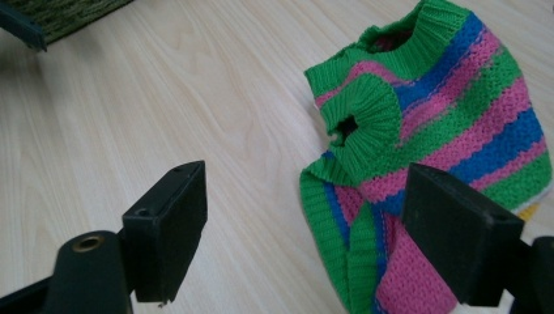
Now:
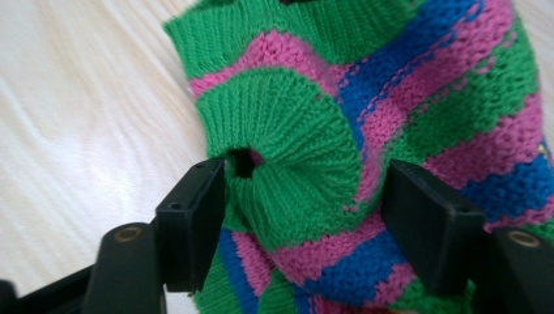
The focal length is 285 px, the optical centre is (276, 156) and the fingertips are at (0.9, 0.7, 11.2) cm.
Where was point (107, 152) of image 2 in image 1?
[260, 142]
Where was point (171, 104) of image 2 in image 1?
[299, 117]
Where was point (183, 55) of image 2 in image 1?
[314, 85]
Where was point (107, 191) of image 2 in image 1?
[259, 162]
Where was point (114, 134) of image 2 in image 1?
[264, 131]
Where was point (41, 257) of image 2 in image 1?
[221, 199]
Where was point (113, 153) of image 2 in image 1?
[263, 142]
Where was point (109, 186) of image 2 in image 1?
[260, 159]
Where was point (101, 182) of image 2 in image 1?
[255, 157]
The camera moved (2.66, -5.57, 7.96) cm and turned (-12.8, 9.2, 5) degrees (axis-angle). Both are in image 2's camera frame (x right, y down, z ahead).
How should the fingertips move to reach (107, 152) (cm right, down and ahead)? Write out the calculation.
Same point in image 1: (260, 142)
Lens distortion: small
Corrected for the turn = (260, 142) rotated by (12.8, -9.2, -5) degrees = (208, 79)
Shift in x = 208 − 107 = 101 px
Pixels from centre = 208 − 276 = -68 px
Depth = (focal length × move right − pixels from centre × move ahead) / shift = (285 × 2.66 − (-68) × 7.96) / 101 = (758.1 − (-541.28)) / 101 = 1299.38 / 101 = 12.9 cm
Right of the camera = (x − centre x) × depth / focal length = (107 − 276) × 12.9 / 285 = -7.6 cm
Down from the camera = (y − centre y) × depth / focal length = (152 − 156) × 12.9 / 285 = -0.2 cm
Offset = (right, down, depth) − fingertips = (-7.6, -0.2, 12.9) − (0.9, 0.7, 11.2) = (-8.5, -0.9, 1.7) cm
Between the fingers? no
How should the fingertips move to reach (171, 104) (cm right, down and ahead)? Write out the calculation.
Same point in image 1: (299, 117)
Lens distortion: small
Corrected for the turn = (299, 117) rotated by (12.8, -9.2, -5) degrees = (246, 49)
Shift in x = 246 − 171 = 75 px
Pixels from centre = 246 − 276 = -30 px
Depth = (focal length × move right − pixels from centre × move ahead) / shift = (285 × 2.66 − (-30) × 7.96) / 75 = (758.1 − (-238.8)) / 75 = 996.9 / 75 = 13.3 cm
Right of the camera = (x − centre x) × depth / focal length = (171 − 276) × 13.3 / 285 = -4.9 cm
Down from the camera = (y − centre y) × depth / focal length = (104 − 156) × 13.3 / 285 = -2.4 cm
Offset = (right, down, depth) − fingertips = (-4.9, -2.4, 13.3) − (0.9, 0.7, 11.2) = (-5.8, -3.1, 2.1) cm
Between the fingers? no
